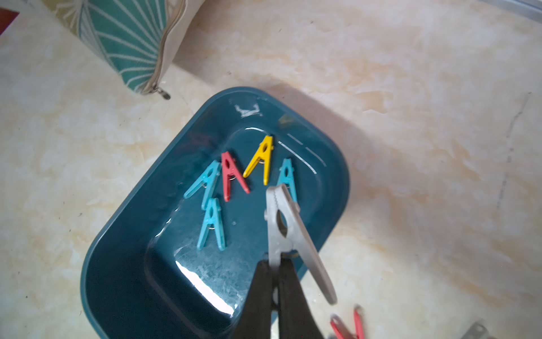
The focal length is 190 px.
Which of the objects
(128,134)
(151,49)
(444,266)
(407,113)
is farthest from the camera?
(128,134)

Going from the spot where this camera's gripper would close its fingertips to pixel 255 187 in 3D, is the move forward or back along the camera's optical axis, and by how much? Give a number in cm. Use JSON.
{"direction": "forward", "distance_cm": 14.6}

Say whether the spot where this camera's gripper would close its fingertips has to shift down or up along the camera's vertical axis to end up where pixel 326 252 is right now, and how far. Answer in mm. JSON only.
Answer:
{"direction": "down", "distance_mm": 39}

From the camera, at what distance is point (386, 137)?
0.790 ft

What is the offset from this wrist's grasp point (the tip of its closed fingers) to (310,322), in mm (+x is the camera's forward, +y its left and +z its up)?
(-35, -7, 6)

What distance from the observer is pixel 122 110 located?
283 millimetres

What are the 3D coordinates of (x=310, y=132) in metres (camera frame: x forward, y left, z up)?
(0.189, -0.039, 0.033)

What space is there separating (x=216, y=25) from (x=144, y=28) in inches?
6.18

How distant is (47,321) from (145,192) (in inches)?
8.11

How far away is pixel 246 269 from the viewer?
0.22m

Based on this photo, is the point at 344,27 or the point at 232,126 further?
the point at 344,27

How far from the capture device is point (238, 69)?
0.925ft

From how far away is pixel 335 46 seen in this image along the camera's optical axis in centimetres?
27.4

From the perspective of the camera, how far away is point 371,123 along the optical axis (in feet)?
0.81

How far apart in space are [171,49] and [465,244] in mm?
379

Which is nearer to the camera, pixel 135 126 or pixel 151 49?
pixel 151 49

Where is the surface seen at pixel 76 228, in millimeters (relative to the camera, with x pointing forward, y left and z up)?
(250, 258, -74)

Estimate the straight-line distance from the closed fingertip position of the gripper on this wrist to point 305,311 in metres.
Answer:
0.03

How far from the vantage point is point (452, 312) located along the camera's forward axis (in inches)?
7.70

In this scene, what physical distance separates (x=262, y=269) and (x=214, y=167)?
17.7 cm

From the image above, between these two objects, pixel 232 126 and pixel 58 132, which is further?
pixel 58 132

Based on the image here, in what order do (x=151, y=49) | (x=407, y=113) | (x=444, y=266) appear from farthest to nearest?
(x=407, y=113)
(x=444, y=266)
(x=151, y=49)

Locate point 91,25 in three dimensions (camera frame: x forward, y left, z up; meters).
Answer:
(0.161, 0.153, 0.113)

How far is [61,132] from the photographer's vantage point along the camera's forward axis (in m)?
0.28

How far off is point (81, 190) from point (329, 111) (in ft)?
1.17

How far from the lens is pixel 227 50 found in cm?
29.0

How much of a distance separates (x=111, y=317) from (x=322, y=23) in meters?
0.41
